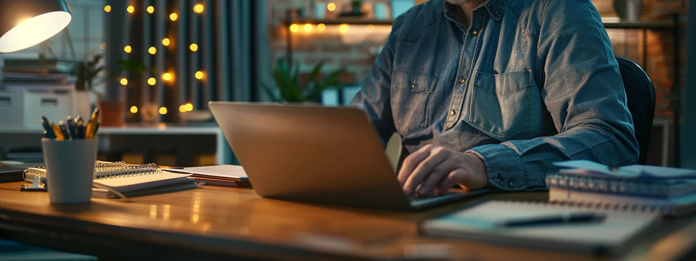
Camera distance of the pen seen at 553,219? Use inches. Answer: 37.5 inches
Please identify which of the spiral notebook seen at 546,235 and the laptop is nearest the camera. Answer: the spiral notebook
Give me the range from the camera to the pencil cup seen at 70,169. Use inches. Answer: 48.4 inches
So how far away from us is the spot at pixel 332,113 in this picture? Use inches. Answer: 41.9 inches
is the spot at pixel 167,185 closer than 39 inches to the camera
Write 1 for yes and 0 for no. Answer: 0
Estimate how far the pen seen at 553,219 lies from the laptop seen at 317,156 in the physical scene. Use inches. Answer: 13.6 inches
